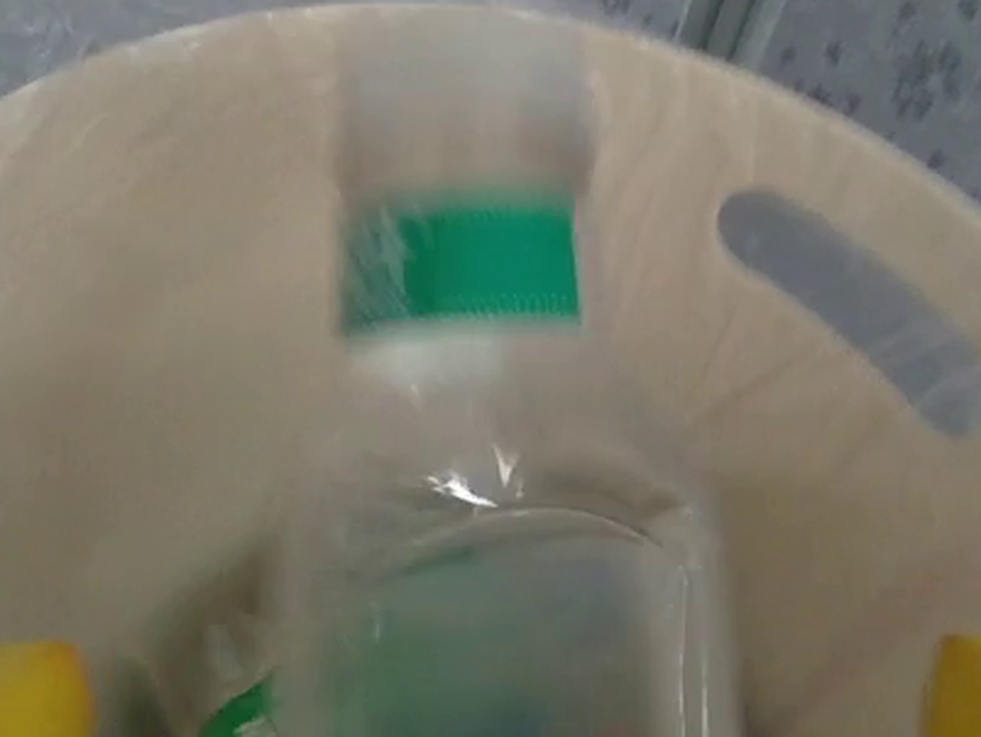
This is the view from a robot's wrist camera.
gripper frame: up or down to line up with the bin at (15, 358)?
down
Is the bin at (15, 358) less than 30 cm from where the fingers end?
yes
